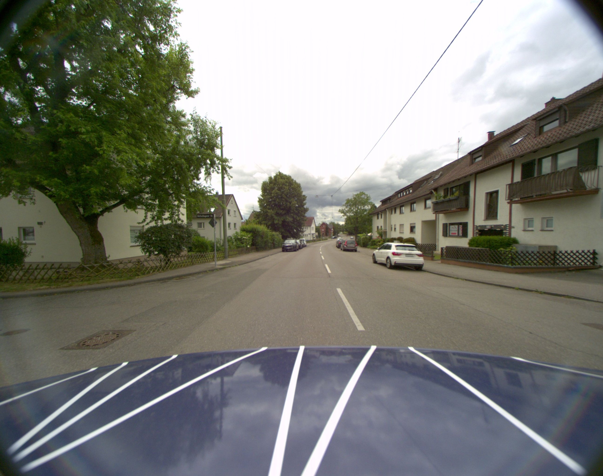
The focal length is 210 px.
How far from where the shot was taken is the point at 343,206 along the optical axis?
173ft

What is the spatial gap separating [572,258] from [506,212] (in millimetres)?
4379

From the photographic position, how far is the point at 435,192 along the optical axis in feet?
71.1

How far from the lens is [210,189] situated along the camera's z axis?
43.7 feet

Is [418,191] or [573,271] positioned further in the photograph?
[418,191]

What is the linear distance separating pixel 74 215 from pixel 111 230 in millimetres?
5788

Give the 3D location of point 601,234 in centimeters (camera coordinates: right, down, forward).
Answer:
(1241, -24, 878)

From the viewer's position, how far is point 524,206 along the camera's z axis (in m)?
12.1

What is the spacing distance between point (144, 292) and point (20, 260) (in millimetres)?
8299

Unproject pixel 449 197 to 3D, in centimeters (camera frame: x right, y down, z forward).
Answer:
(1239, -363, 1790)

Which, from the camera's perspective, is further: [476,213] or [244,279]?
[476,213]

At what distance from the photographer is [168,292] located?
7.04 m

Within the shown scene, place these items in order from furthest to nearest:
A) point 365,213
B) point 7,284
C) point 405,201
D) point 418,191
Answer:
point 365,213
point 405,201
point 418,191
point 7,284

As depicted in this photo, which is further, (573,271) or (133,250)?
(133,250)

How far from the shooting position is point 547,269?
29.6ft

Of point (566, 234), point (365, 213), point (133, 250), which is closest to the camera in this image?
point (566, 234)

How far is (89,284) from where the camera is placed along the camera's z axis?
787 centimetres

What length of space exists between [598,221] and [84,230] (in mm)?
22118

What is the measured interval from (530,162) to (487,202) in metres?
3.61

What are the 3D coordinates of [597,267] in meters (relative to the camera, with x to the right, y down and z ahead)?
(12.11, 1.13, 8.71)

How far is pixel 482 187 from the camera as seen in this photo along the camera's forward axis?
15377mm

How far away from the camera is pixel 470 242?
1369 cm

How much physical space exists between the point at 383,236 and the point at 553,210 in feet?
72.5
